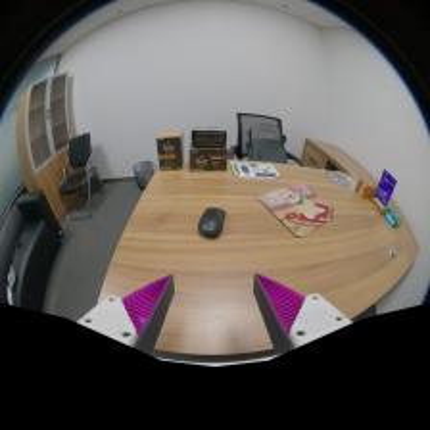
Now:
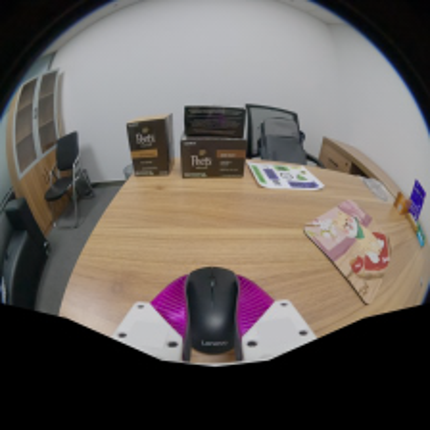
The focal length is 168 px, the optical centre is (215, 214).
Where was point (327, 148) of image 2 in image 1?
[308, 148]
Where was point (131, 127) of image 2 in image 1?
[159, 141]
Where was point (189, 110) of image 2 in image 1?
[194, 132]
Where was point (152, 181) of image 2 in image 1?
[172, 173]
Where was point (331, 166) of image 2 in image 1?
[310, 163]
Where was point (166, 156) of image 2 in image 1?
[180, 158]
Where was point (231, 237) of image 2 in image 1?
[216, 198]
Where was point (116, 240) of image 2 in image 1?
[156, 201]
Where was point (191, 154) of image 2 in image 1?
[195, 157]
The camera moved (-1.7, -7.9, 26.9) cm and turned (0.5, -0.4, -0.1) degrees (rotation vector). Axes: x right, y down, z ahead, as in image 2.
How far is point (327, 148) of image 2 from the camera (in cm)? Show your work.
In image 1: (308, 148)
Lens distortion: too large to triangulate
Depth ~ 107.1 cm
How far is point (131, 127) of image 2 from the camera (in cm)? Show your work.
In image 1: (159, 141)
Lens distortion: too large to triangulate
Depth ~ 30.5 cm
